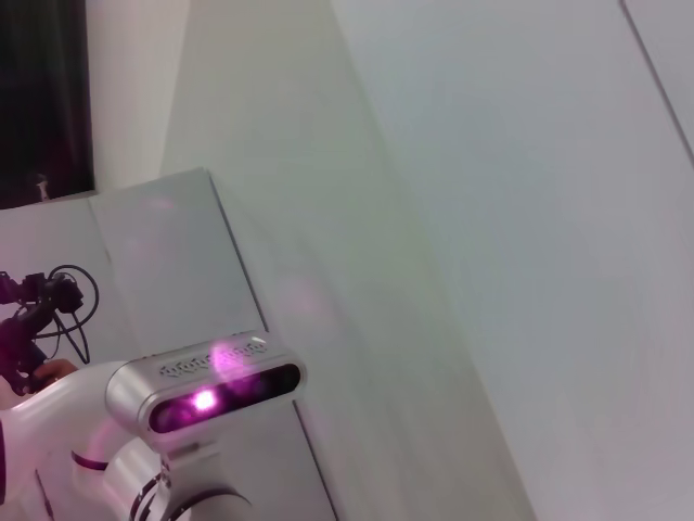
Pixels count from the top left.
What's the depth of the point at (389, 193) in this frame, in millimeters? 1040 mm
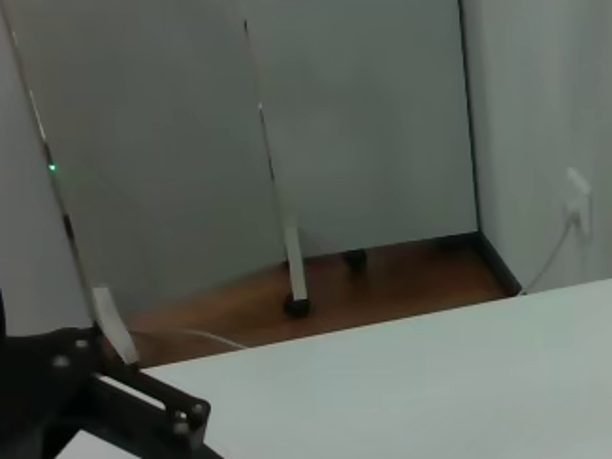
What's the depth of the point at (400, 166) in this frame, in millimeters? 2051 mm
